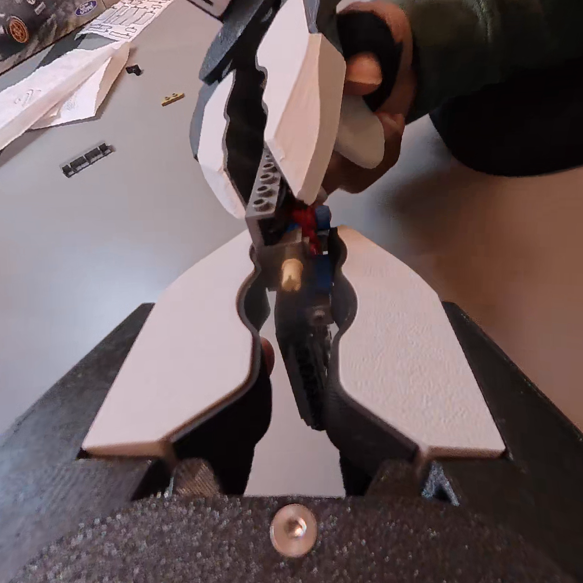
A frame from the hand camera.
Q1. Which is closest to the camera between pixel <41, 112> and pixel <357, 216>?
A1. pixel <357, 216>

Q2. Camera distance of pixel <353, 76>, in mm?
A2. 145

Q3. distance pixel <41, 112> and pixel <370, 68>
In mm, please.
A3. 404

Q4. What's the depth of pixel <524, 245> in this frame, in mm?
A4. 228

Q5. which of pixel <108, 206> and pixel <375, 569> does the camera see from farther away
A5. pixel <108, 206>

